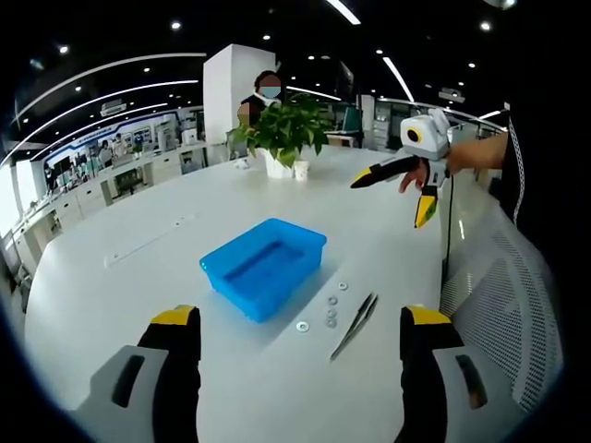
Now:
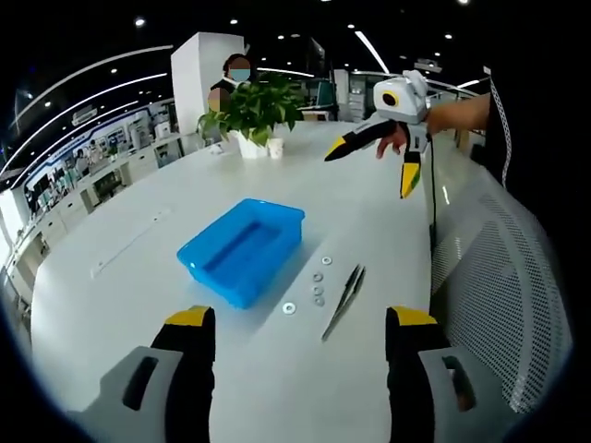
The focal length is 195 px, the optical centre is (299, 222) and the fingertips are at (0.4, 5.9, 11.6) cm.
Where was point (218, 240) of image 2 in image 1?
[241, 253]
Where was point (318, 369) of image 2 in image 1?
[324, 385]
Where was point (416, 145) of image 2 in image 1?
[435, 180]
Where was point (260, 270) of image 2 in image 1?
[279, 288]
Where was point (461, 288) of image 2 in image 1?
[466, 322]
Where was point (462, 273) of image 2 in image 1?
[469, 308]
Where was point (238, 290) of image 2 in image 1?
[256, 303]
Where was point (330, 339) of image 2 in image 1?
[339, 358]
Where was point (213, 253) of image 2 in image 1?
[235, 265]
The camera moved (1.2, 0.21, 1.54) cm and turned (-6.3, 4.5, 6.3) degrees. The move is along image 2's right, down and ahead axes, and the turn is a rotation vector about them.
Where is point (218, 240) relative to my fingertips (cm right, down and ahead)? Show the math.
In image 1: (241, 253)
Lens distortion: small
Without the rotation = (241, 253) rotated by (6.3, -4.5, -6.3) degrees = (227, 239)
Shift in x = 227 − 218 = 9 px, too small to triangulate
Estimated depth ≈ 29.5 cm
Right of the camera ≈ -13.0 cm
Down from the camera ≈ 2.9 cm
From the fingertips = (right, down, depth) − fingertips = (-13.0, 2.9, 29.5) − (0.4, 5.9, 11.6) = (-13.4, -3.0, 17.9) cm
Would the fingertips close on that exact spot? no
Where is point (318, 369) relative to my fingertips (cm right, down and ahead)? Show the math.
In image 1: (324, 385)
Lens distortion: too large to triangulate
Estimated depth ≈ 15.5 cm
Right of the camera ≈ 1.9 cm
Down from the camera ≈ 14.9 cm
From the fingertips = (right, down, depth) − fingertips = (1.9, 14.9, 15.5) − (0.4, 5.9, 11.6) = (1.5, 9.0, 3.9) cm
Would the fingertips close on that exact spot? no
